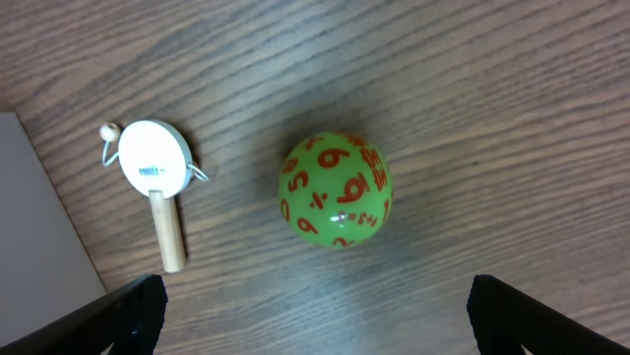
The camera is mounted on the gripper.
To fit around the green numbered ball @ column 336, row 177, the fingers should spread six centimetres.
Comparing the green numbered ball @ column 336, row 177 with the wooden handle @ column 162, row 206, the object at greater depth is the wooden handle.
